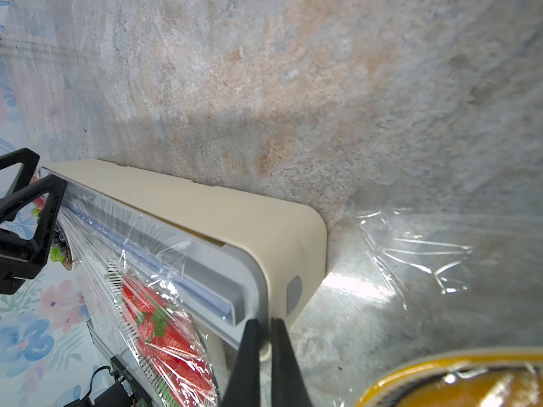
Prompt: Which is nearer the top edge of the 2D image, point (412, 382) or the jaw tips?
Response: the jaw tips

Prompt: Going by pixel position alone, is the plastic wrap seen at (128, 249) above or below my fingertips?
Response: above

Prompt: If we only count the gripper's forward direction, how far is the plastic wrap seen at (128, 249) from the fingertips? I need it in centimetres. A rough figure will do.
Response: 5 centimetres

